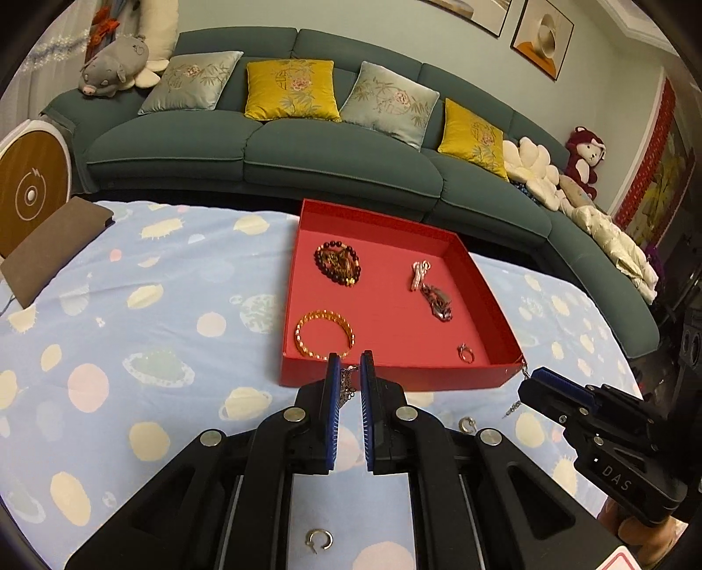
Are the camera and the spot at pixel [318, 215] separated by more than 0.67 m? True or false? False.
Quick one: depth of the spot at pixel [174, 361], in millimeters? That's 195 mm.
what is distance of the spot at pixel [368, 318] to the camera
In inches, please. About 12 in.
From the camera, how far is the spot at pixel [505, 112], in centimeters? I'd say 126 cm.
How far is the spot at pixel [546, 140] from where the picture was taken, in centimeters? Around 138 cm.
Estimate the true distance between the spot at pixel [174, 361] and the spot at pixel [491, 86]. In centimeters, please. 206 cm or so.
